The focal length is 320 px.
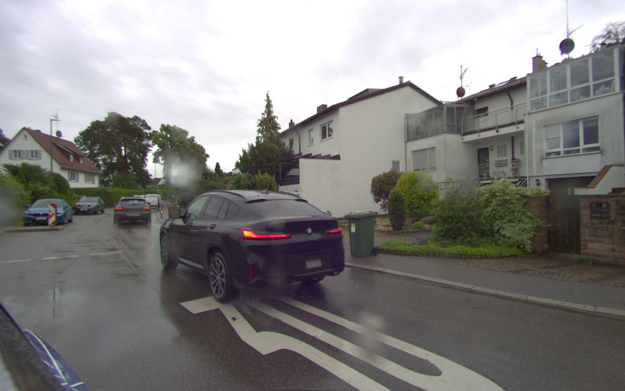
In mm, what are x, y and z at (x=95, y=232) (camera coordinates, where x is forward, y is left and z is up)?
(15384, 10038, -1752)

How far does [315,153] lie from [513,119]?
13324 mm

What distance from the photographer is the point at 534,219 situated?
818 cm

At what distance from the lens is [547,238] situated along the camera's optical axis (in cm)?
815

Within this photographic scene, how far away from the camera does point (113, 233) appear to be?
14.7 m

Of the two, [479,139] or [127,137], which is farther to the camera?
[127,137]

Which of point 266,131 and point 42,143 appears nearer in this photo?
point 266,131

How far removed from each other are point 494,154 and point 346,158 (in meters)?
9.87

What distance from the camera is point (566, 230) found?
7866 millimetres

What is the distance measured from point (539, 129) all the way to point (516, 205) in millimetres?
10601

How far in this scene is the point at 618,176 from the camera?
12904mm

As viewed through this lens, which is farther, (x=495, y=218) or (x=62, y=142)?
(x=62, y=142)

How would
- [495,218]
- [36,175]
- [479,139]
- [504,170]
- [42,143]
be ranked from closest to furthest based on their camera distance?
[495,218] → [504,170] → [479,139] → [36,175] → [42,143]

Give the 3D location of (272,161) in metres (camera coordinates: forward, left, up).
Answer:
(25.17, 2.69, 2.45)

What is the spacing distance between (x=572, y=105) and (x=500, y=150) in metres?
6.41

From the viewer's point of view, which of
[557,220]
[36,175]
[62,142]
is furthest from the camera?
[62,142]

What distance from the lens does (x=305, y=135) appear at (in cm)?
2705

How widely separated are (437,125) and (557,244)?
1960cm

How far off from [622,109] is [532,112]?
11.6 ft

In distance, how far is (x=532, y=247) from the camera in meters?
8.00

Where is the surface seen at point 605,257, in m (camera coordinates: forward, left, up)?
(6.94, -6.37, -1.31)

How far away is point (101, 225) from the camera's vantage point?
19332 millimetres

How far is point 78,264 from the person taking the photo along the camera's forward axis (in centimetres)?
767
